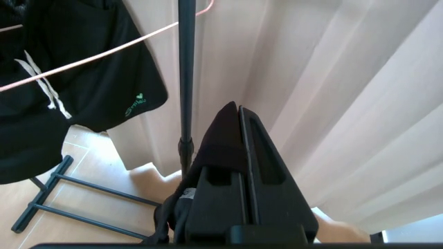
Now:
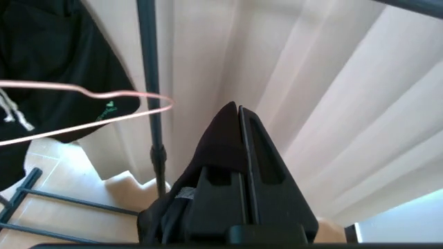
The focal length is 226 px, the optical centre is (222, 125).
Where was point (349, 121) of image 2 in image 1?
[383, 122]
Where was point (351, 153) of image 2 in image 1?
[383, 156]
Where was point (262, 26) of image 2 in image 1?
[296, 20]
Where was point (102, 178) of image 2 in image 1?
[127, 168]
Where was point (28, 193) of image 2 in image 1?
[61, 178]
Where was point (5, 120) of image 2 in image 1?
[49, 106]
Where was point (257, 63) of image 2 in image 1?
[288, 58]
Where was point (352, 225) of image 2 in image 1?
[379, 232]
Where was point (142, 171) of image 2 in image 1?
[165, 163]
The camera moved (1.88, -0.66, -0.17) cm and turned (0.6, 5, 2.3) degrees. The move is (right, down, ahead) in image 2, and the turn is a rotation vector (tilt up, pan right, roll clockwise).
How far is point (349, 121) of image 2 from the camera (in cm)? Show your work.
Match in image 1: (383, 122)
Lens distortion: small
Corrected for the turn = (383, 122) rotated by (-0.6, -5, -2.3) degrees = (355, 119)
Disparity in x = 355 − 349 = 6 px, too small to triangulate
Depth ≈ 66.0 cm
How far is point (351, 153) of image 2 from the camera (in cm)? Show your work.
Match in image 1: (383, 156)
Lens distortion: small
Corrected for the turn = (383, 156) rotated by (-0.6, -5, -2.3) degrees = (356, 151)
Disparity in x = 356 − 351 = 5 px, too small to triangulate
Depth ≈ 78.0 cm
